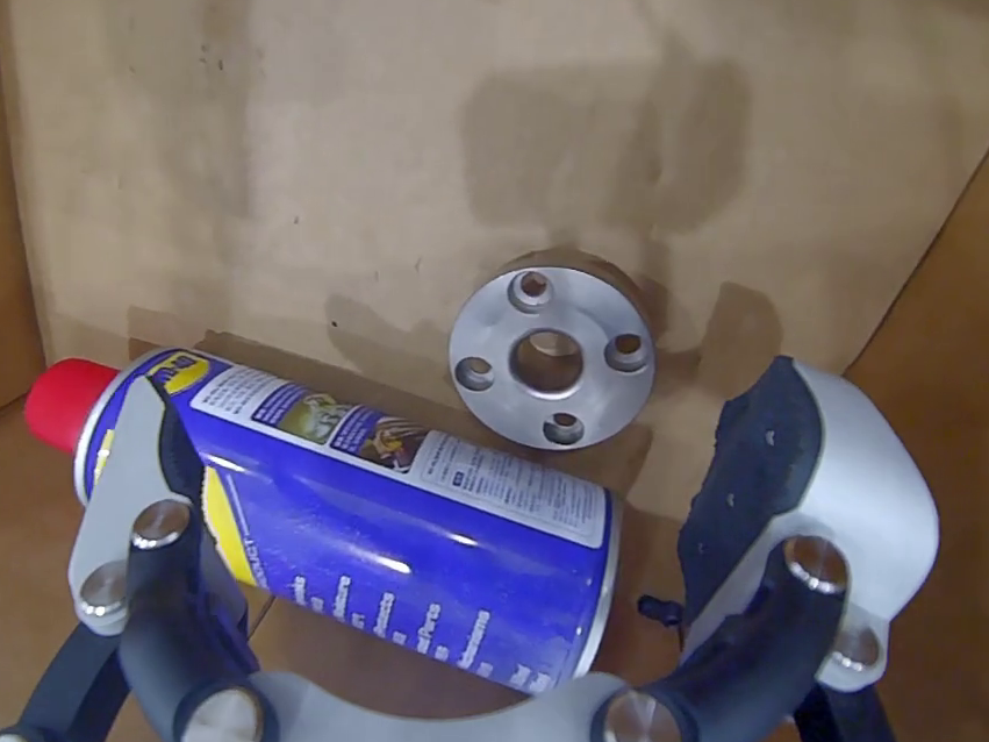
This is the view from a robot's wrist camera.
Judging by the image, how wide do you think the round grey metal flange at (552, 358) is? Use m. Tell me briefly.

Maybe 0.054 meters.

